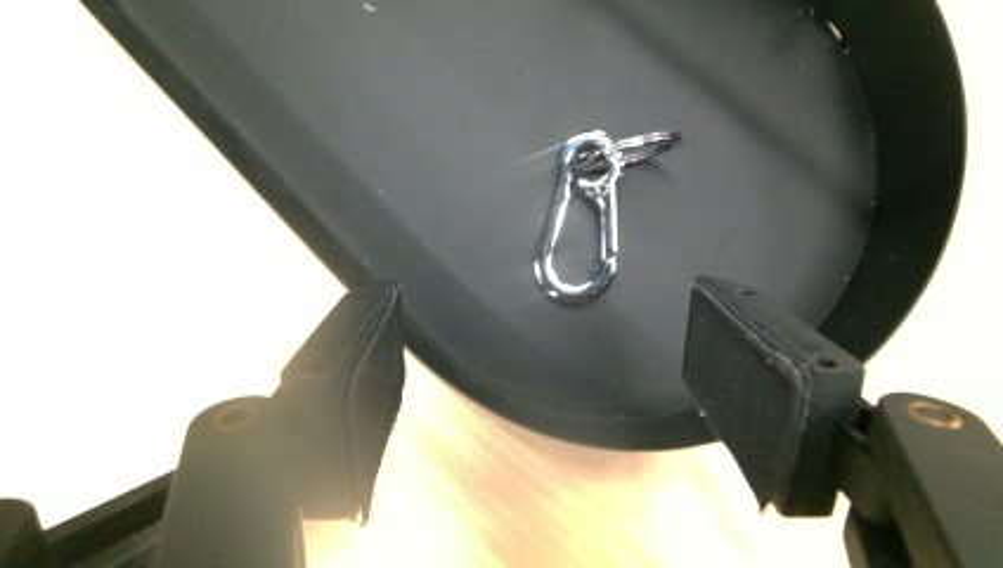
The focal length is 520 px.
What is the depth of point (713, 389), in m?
0.090
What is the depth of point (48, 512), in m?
0.155
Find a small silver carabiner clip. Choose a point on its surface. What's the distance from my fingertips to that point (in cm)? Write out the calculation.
Where the fingertips would meet: at (541, 313), depth: about 11.2 cm
Small silver carabiner clip: at (594, 157), depth: about 15.3 cm
Ahead = object depth - fingertip depth = 15.3 - 11.2 = 4.1 cm
Right of the fingertips: about 1.9 cm
Down from the fingertips: about -4.4 cm
Total distance = sqrt(ahead^2 + right^2 + down^2) = sqrt(4.1^2 + 1.9^2 + (-4.4)^2) = 6.3 cm
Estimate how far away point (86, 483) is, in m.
0.155
